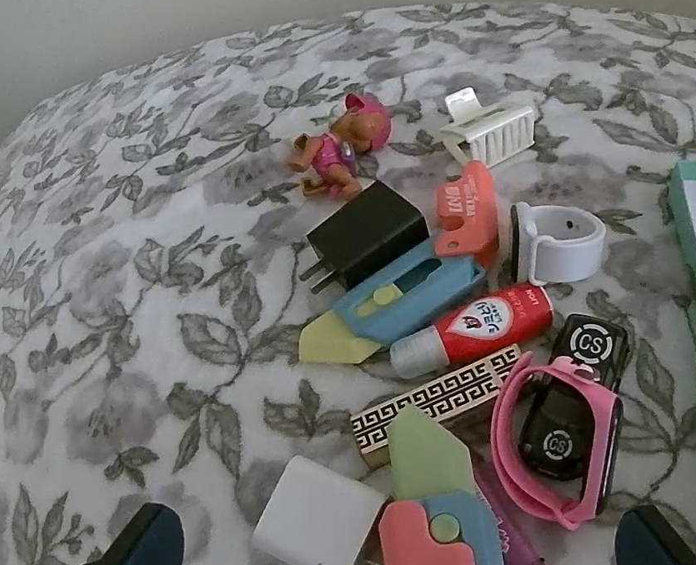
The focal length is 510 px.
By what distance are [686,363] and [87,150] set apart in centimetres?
57.4

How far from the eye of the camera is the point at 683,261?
0.751 feet

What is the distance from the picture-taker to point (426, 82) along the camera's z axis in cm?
38.5

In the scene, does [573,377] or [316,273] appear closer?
[573,377]

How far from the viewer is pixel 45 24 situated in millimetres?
650

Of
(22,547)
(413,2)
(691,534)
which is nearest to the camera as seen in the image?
(691,534)

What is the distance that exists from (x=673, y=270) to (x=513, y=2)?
36.8 centimetres

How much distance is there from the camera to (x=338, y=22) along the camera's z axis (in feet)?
1.684

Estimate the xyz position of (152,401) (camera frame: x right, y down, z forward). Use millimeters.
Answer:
(-110, 63, 266)

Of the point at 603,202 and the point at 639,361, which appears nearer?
the point at 639,361

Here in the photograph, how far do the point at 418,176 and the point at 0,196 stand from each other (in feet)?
1.757

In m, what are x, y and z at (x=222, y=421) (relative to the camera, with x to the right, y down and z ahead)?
(-0.064, 0.068, 0.245)

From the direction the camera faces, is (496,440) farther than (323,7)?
No

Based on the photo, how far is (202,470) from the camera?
231mm

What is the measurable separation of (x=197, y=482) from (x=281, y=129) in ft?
0.907

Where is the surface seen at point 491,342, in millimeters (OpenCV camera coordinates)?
(62, 25, 216)

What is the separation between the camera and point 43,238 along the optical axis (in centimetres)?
42.2

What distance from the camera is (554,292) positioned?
0.239 m

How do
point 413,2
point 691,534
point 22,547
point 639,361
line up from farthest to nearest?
1. point 413,2
2. point 22,547
3. point 639,361
4. point 691,534

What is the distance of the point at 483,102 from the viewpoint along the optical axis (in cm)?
34.7

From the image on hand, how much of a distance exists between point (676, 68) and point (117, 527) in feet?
1.656

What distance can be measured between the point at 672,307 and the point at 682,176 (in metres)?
0.079

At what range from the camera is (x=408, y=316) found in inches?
9.26
